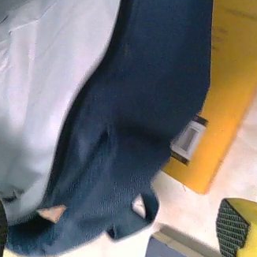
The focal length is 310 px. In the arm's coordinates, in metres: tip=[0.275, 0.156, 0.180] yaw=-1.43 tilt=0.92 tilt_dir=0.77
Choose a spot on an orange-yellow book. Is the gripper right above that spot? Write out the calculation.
Orange-yellow book: at (244, 23)
Going straight down, the gripper lands at: (251, 190)
Gap right in the image ≈ 0.012 m (as if seen from straight overhead; perspective puts the point's pixel left of the landing spot)
Gap up in the image ≈ 0.121 m
Image right, in the arm's axes = (cos(yaw), sin(yaw)) = (cos(-1.43), sin(-1.43)) = (0.140, -0.990)
Image up, in the arm's axes = (-sin(yaw), cos(yaw)) = (0.990, 0.140)
Move = gap right * image right + gap up * image up = 0.012 * (0.140, -0.990) + 0.121 * (0.990, 0.140) = (0.121, 0.005) m
New position = tip + move = (0.275, 0.156) + (0.121, 0.005) = (0.396, 0.161) m
Length of the move = sqrt(0.121^2 + 0.005^2) = 0.121 m
Lined up (within 0.02 m)? 0.121 >= 0.02, so no
